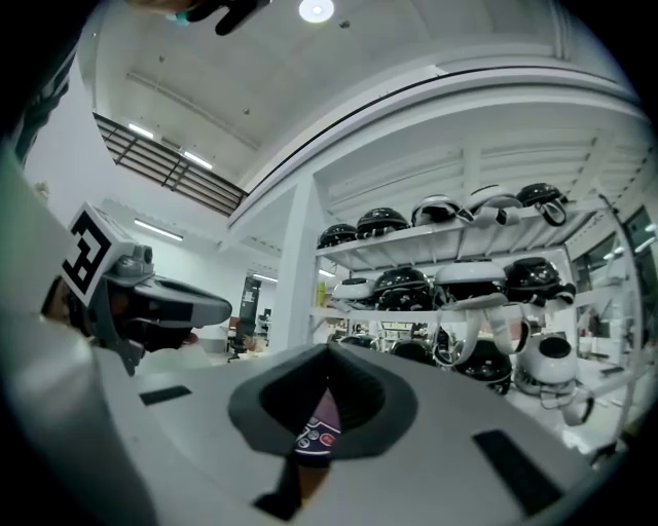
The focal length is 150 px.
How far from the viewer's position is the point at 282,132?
11.039ft

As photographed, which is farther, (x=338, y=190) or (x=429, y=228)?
(x=338, y=190)

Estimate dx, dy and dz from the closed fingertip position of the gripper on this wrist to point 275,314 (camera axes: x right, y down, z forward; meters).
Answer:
(-0.390, 0.315, 0.961)

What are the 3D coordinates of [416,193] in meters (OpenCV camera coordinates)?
(1.099, -0.894, 1.701)

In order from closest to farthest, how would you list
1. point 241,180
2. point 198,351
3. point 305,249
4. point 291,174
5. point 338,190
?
point 305,249
point 291,174
point 338,190
point 198,351
point 241,180

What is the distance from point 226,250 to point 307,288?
3.971m

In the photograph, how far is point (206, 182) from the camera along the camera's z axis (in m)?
2.732

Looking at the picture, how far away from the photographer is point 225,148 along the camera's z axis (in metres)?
3.913

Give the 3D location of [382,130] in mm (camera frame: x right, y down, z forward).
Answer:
(410, -1026, 937)

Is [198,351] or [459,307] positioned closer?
[459,307]

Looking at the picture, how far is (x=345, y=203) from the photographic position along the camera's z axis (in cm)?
207.5

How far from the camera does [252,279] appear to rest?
4827 millimetres

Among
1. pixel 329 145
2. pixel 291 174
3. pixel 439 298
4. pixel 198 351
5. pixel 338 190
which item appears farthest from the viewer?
pixel 198 351

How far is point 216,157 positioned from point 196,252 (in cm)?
375.3

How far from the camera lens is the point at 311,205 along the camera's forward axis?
4.120ft

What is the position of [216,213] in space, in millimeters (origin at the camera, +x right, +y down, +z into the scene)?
(-2471, -1126, 2861)

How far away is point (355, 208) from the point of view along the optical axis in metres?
2.140

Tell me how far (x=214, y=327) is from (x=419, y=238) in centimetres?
464.1

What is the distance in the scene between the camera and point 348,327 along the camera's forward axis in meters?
1.414

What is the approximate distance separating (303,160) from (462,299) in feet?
5.853

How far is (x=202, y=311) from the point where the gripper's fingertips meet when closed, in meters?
0.128

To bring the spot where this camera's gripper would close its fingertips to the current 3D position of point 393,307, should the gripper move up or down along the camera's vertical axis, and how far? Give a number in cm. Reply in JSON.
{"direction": "down", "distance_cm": 15.8}

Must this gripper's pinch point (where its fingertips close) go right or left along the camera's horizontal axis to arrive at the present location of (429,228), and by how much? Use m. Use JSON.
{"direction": "right", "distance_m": 0.501}

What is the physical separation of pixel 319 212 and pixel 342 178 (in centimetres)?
41.3

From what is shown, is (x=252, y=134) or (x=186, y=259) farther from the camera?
(x=252, y=134)

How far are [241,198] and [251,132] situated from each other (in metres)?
2.349

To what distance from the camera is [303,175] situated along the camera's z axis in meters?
1.435
